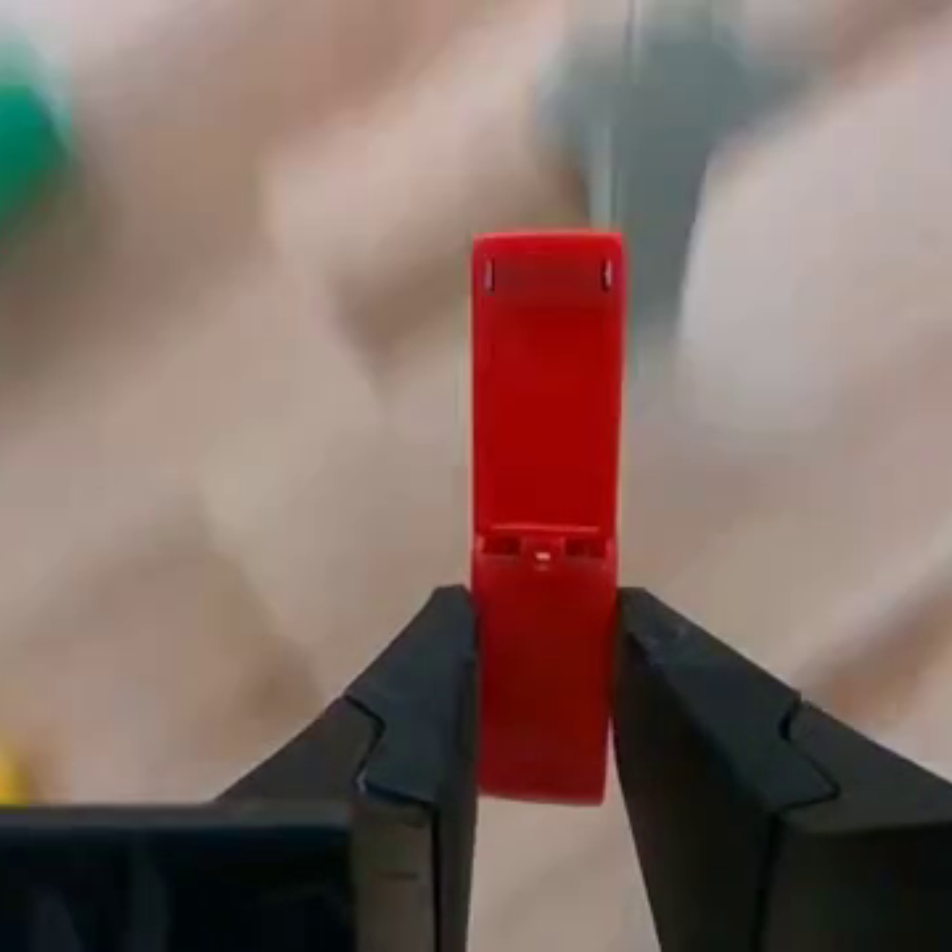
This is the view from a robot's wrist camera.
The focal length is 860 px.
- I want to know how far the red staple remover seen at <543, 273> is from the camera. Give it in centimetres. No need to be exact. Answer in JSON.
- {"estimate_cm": 9}
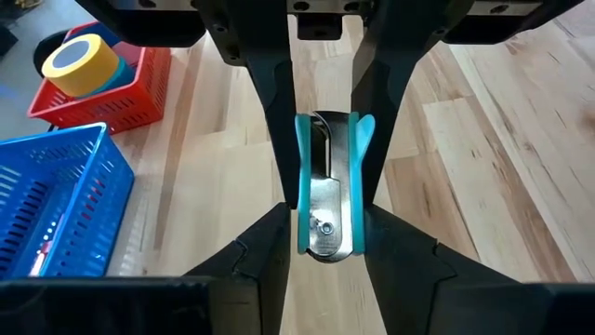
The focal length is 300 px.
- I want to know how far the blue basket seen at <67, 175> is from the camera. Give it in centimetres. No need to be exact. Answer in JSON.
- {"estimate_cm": 28}
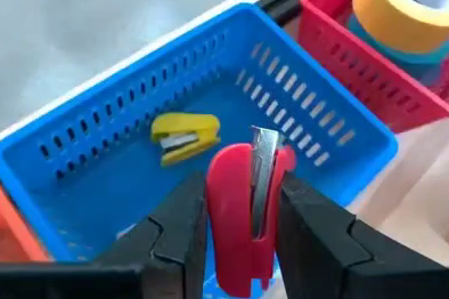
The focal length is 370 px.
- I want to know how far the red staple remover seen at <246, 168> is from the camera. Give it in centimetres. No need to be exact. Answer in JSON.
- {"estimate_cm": 9}
